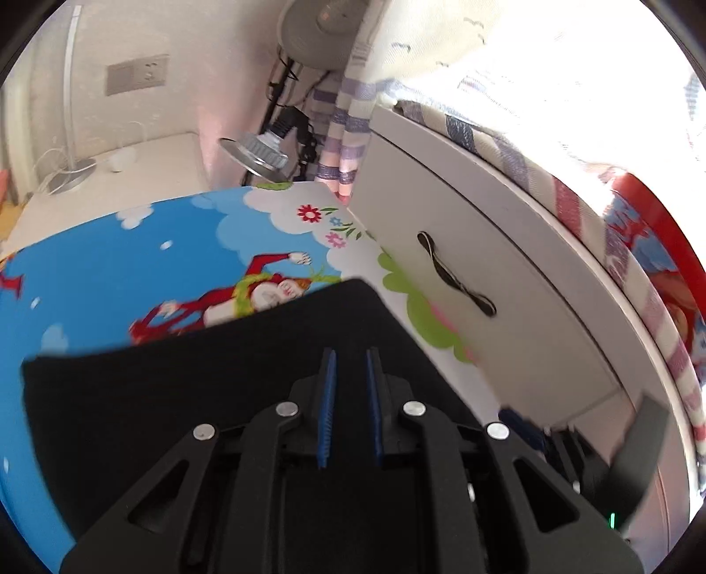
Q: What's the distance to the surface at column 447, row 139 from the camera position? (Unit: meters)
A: 0.26
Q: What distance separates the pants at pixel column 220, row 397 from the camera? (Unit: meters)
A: 0.13
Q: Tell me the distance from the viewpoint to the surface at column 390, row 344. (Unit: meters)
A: 0.18
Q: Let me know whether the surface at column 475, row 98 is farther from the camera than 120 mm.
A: yes
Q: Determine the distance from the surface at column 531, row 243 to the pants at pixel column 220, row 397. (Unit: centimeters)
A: 26
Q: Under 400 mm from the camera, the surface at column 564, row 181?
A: yes
